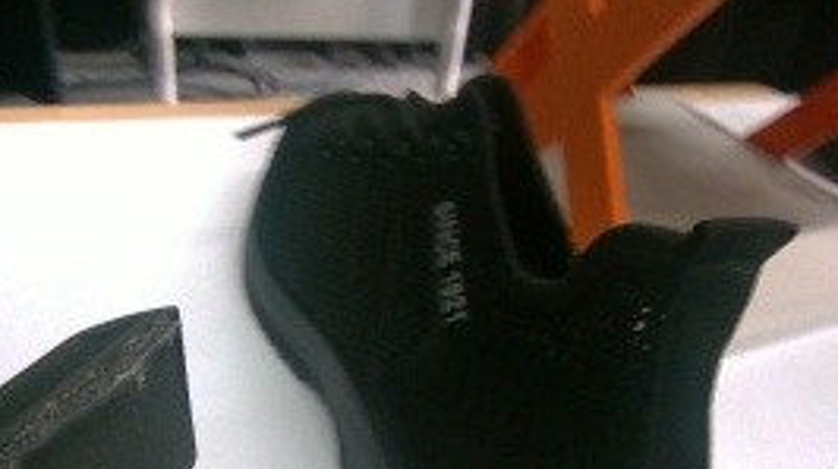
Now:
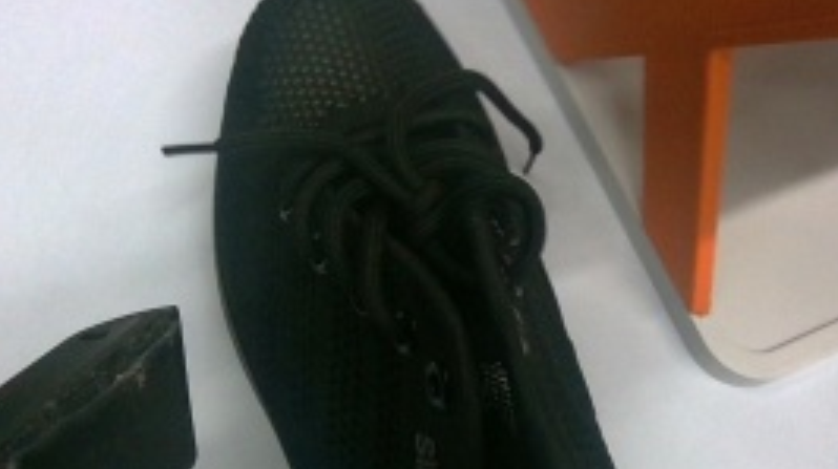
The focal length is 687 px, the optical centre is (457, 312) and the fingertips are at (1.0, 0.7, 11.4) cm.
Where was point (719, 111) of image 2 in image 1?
[615, 155]
